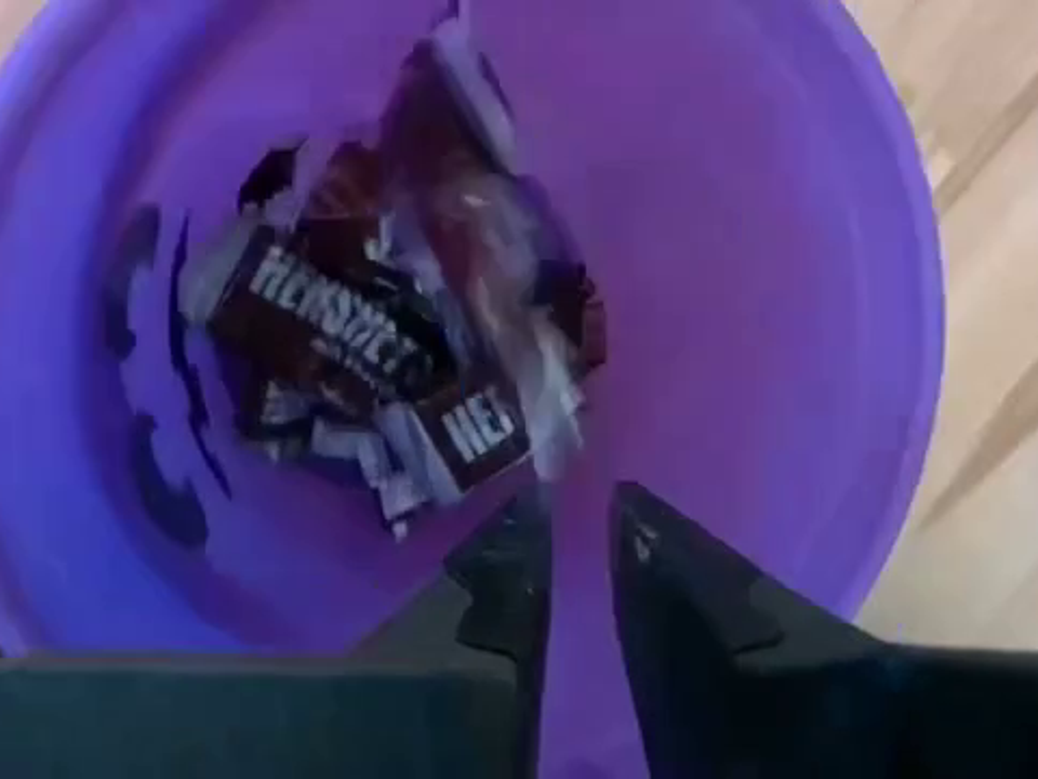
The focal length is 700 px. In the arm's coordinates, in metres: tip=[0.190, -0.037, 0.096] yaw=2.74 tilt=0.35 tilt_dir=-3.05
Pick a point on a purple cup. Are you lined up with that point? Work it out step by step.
Purple cup: at (777, 282)
Going straight down, the gripper lands at: (483, 428)
Offset right in the image ≈ 0.046 m
Offset up in the image ≈ 0.036 m
Image right, in the arm's axes = (cos(yaw), sin(yaw)) = (cos(2.74), sin(2.74)) = (-0.920, 0.391)
Image up, in the arm's axes = (-sin(yaw), cos(yaw)) = (-0.391, -0.920)
Move = offset right × image right + offset up × image up = 0.046 × (-0.920, 0.391) + 0.036 × (-0.391, -0.920) = (-0.056, -0.015) m
New position = tip + move = (0.190, -0.037) + (-0.056, -0.015) = (0.134, -0.052) m
Length of the move = √((-0.056)² + (-0.015)²) = 0.058 m
Lined up (within 0.02 m)? 0.058 ≥ 0.02, so no
